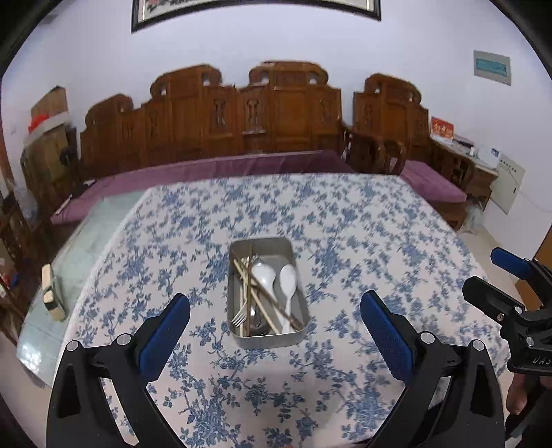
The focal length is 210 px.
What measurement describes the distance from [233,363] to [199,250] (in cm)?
27.8

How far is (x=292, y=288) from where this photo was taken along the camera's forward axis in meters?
0.38

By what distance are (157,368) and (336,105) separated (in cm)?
153.7

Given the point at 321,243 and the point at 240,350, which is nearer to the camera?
the point at 240,350

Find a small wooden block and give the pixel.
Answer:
(51, 293)

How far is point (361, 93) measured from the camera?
1.16 metres

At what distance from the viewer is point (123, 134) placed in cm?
115.4

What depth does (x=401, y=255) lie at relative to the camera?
45.0cm

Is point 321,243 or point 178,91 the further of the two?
point 178,91

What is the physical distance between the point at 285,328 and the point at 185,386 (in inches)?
7.49

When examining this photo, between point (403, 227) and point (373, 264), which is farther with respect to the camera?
point (403, 227)

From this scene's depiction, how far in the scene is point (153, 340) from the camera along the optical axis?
0.07 meters

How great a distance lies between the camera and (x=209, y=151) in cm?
128.2

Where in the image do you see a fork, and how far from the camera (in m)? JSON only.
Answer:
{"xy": [238, 316], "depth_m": 0.335}

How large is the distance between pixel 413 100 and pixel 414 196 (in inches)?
45.27

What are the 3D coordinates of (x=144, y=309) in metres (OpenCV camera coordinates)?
(-0.261, 0.149, 0.343)

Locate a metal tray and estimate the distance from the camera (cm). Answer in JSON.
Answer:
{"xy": [272, 340], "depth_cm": 28.3}

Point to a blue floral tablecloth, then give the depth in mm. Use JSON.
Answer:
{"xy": [345, 224], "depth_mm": 544}

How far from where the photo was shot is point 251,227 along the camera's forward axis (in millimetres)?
537

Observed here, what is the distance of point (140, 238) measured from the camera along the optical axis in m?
0.51

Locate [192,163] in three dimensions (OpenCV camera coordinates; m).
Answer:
(-0.536, -0.459, 1.234)
